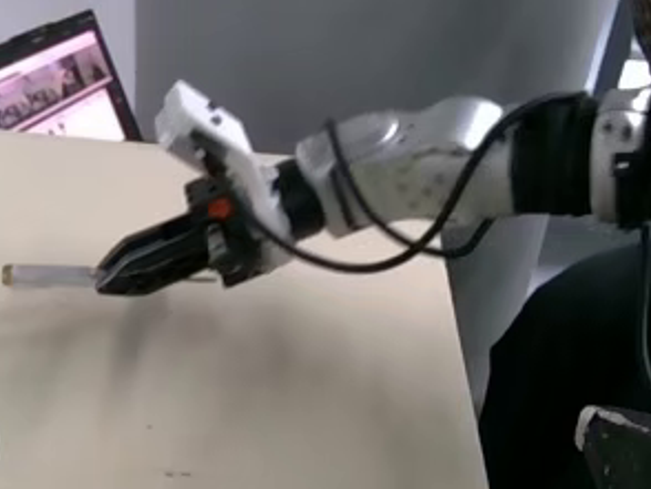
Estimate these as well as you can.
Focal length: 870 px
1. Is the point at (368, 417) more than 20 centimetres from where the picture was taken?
yep
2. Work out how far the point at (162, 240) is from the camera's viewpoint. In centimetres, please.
48.5 centimetres
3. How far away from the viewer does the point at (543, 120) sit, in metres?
0.444 metres
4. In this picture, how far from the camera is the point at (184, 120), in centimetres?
44.4 centimetres
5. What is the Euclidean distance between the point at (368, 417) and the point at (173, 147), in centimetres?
17.5 centimetres
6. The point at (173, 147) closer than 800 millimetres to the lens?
yep
